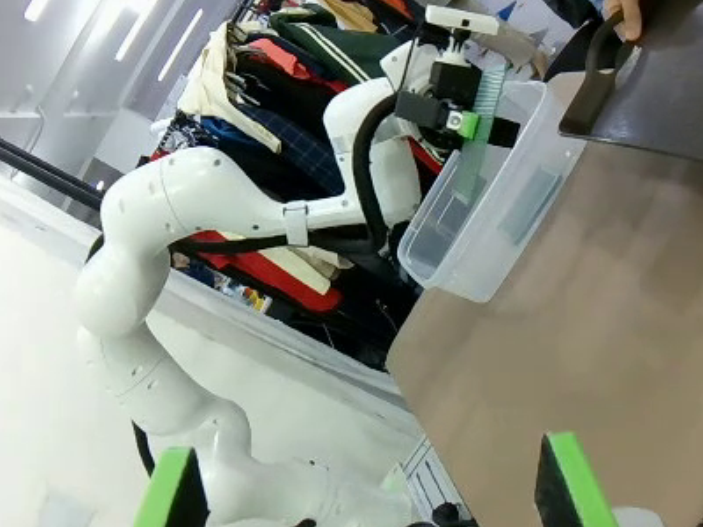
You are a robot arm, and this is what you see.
Let me know the depth of the box at x=491, y=199. (Unit: inches)
Answer: Approx. 32.0 inches
Depth estimate for the spot at pixel x=64, y=466, please. (Unit: inches)
Answer: Approx. 58.1 inches
Please compute the straight-line distance between the spot at pixel x=608, y=213 and the box at x=491, y=199. (Unit: inches)
Answer: Approx. 6.2 inches
ok so the spot at pixel x=517, y=512 and the spot at pixel x=361, y=341, which one is further away from the camera in this shot
Answer: The spot at pixel x=361, y=341
Where along the depth axis is the spot at pixel x=565, y=116, counting from the camera? (Unit: inches)
Answer: Approx. 30.7 inches
the spot at pixel x=134, y=43 further from lens than the spot at pixel x=608, y=213
True or false?
Answer: True
how far away is the spot at pixel x=457, y=174 from the camera in this shot
(Unit: inches)
Answer: Approx. 39.9 inches
